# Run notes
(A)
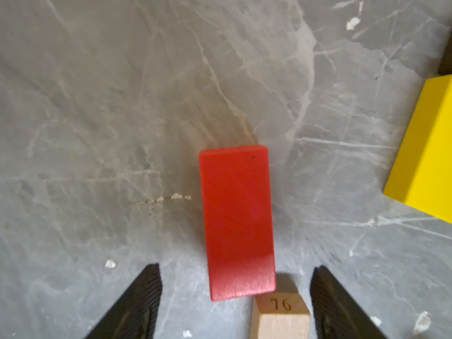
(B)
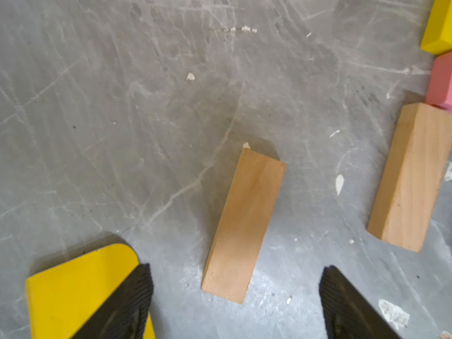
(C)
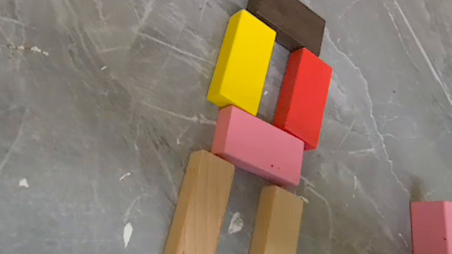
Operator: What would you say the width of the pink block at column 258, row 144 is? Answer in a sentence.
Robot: The pink block at column 258, row 144 is roughly 3.3 cm across.
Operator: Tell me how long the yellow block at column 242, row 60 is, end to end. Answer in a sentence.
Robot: Based on the photo, the length of the yellow block at column 242, row 60 is estimated at 6.0 cm.
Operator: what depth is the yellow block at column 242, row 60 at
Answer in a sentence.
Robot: Along the camera's viewing axis, the yellow block at column 242, row 60 is 29.4 cm out.
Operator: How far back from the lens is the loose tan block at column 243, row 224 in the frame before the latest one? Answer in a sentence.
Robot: The distance from the camera to the loose tan block at column 243, row 224 in the frame before the latest one is 13.1 cm.
